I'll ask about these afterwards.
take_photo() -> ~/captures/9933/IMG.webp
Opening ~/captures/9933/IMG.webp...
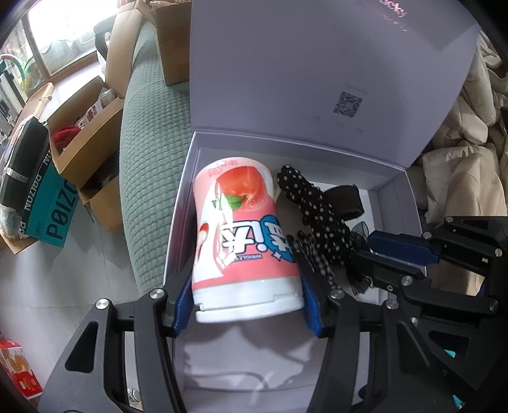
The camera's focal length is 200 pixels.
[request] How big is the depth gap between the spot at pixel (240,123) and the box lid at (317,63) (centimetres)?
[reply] 4.6 cm
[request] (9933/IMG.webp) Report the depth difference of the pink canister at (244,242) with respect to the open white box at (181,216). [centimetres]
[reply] -4.5 cm
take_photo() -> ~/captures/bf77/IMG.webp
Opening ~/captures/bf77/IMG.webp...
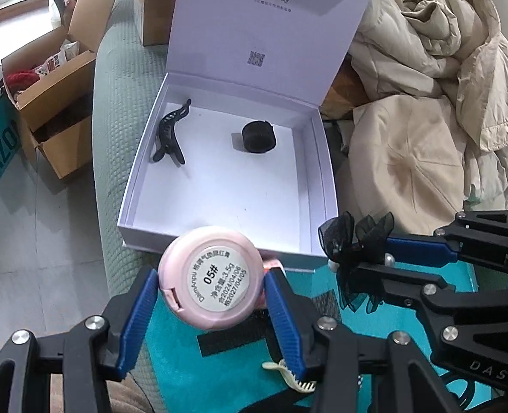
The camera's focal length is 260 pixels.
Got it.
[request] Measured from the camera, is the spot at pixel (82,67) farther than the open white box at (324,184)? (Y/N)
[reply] Y
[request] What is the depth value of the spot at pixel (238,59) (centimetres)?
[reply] 29.1 cm
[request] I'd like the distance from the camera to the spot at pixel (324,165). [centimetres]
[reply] 32.9 cm
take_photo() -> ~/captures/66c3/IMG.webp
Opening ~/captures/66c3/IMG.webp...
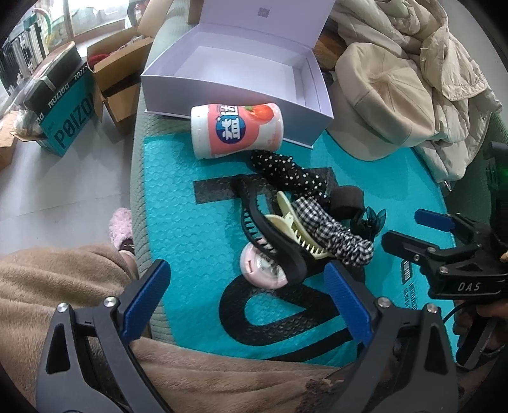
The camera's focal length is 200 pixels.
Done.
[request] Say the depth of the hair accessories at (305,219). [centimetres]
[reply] 17.2 cm
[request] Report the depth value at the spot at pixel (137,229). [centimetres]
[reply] 16.1 cm
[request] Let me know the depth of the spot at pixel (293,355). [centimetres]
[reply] 14.4 cm
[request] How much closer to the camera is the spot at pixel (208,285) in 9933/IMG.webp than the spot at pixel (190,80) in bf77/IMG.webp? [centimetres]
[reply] 23.4 cm
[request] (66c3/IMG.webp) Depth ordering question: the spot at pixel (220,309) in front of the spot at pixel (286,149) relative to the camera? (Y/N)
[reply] Y
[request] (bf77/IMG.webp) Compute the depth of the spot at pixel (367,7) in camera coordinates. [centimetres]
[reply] 21.9 cm
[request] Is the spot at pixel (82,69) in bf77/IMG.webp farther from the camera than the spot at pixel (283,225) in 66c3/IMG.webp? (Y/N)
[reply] Y
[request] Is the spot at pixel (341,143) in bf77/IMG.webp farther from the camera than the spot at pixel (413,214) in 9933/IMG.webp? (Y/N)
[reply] Y
